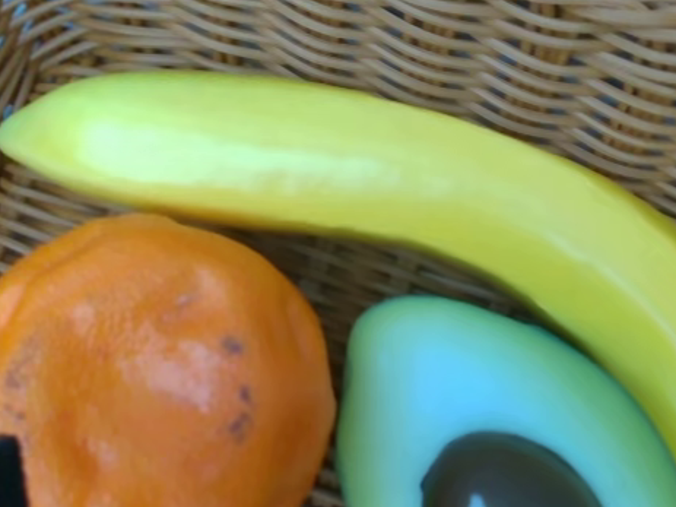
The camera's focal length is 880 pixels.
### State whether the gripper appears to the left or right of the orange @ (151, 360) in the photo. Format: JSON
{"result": "right"}

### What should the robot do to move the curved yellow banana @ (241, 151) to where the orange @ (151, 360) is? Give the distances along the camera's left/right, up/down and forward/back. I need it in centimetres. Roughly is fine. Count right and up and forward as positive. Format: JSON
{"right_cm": -1, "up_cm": -4, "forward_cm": -3}

